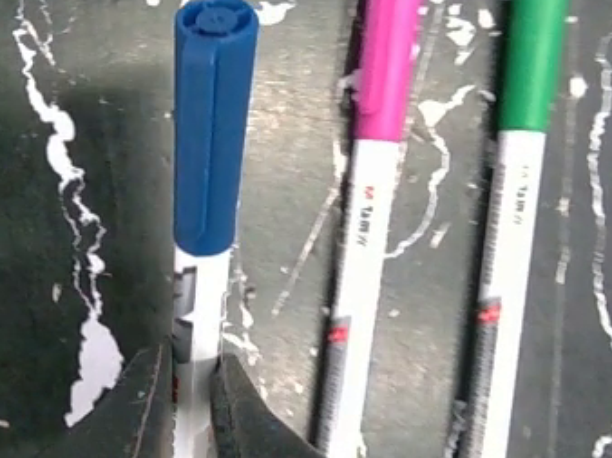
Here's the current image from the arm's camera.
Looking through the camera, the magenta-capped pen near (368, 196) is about 0.175 metres away.
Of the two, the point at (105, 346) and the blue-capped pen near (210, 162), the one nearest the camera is the blue-capped pen near (210, 162).
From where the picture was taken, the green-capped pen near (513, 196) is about 0.185 metres away.
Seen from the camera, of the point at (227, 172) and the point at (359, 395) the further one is the point at (359, 395).
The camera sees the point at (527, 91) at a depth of 0.183 metres.
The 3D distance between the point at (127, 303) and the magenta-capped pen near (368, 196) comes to 0.064 metres.
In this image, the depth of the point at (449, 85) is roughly 0.188 metres.
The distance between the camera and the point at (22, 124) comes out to 0.162 metres.
